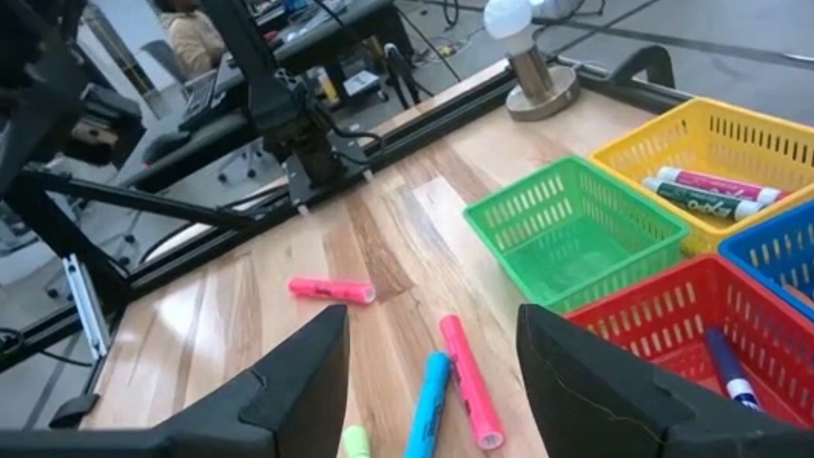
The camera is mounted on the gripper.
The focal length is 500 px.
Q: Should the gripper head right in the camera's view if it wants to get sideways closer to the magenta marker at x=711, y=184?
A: yes
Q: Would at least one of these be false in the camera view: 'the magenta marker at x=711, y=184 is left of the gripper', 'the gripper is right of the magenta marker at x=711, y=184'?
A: yes
